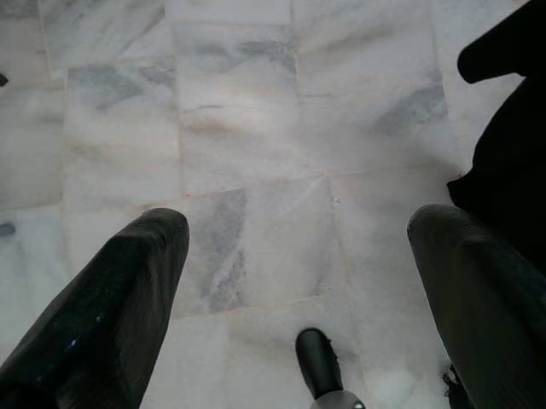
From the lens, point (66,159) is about 77.7 cm away.
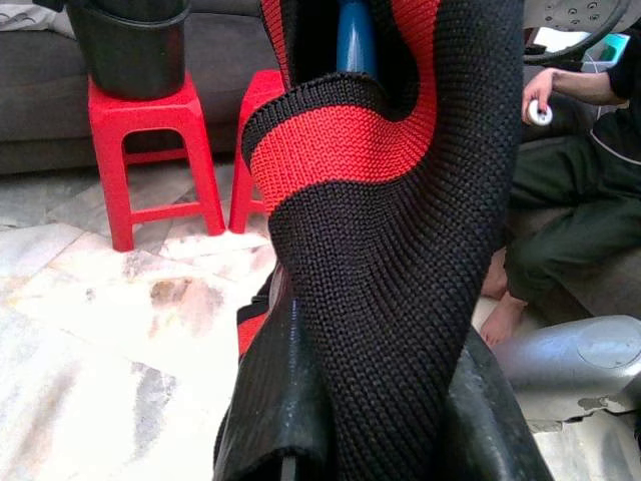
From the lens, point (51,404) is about 89.0 cm away.
